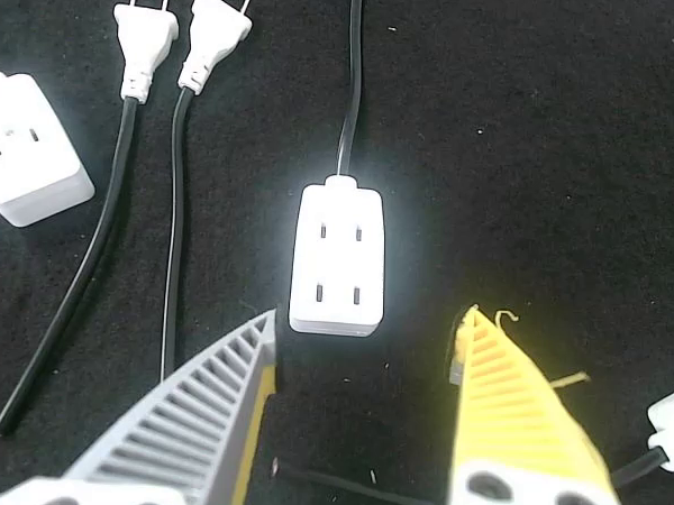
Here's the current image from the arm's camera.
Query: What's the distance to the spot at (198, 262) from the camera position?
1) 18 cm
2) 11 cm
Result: 1
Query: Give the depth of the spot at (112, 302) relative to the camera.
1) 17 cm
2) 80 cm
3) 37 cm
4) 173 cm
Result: 1
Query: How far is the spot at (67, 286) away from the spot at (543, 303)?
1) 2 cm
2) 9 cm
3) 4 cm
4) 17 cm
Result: 4
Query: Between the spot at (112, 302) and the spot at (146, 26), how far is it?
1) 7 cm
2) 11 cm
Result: 2
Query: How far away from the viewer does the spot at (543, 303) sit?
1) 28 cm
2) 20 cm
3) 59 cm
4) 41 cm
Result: 2
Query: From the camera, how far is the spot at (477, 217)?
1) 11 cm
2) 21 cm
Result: 2
